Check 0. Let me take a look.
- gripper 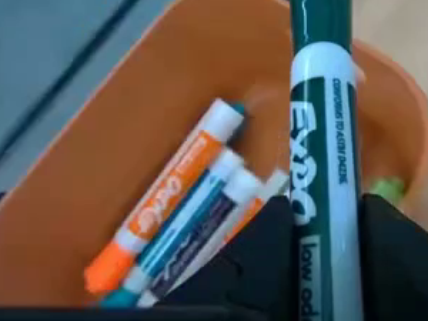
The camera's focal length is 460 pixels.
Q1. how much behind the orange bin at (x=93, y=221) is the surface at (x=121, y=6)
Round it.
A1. Around 141 cm

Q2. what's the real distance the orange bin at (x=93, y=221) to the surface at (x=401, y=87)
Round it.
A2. Around 17 cm

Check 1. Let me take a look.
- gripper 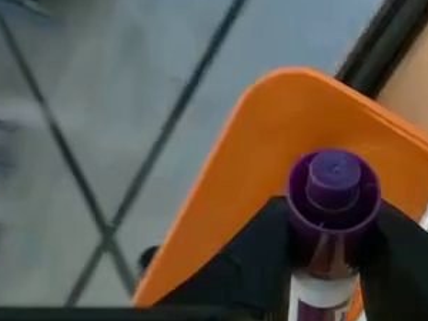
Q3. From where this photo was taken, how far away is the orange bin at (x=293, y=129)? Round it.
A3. Around 22 cm

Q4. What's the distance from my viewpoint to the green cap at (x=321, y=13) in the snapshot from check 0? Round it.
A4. Around 10 cm

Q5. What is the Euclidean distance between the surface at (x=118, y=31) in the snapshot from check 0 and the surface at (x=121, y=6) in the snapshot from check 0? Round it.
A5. Around 11 cm

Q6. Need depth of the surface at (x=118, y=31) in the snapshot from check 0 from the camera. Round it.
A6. Around 163 cm

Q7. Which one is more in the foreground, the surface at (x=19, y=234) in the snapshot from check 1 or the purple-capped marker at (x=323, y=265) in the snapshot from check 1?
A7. The purple-capped marker at (x=323, y=265) in the snapshot from check 1

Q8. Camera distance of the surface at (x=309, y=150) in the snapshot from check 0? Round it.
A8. Around 9 cm

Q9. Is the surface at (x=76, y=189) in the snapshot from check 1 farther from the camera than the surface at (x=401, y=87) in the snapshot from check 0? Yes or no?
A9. Yes

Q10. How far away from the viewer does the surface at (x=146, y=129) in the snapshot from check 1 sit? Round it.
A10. Around 189 cm

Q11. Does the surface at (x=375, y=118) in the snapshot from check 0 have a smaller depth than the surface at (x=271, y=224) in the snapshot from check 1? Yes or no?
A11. No

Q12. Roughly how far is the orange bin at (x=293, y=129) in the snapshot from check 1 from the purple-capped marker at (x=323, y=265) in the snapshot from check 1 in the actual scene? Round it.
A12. Around 14 cm

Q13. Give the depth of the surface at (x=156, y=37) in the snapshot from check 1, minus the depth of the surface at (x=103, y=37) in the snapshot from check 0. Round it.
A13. 32 cm

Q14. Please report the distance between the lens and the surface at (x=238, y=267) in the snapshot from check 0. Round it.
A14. Around 7 cm

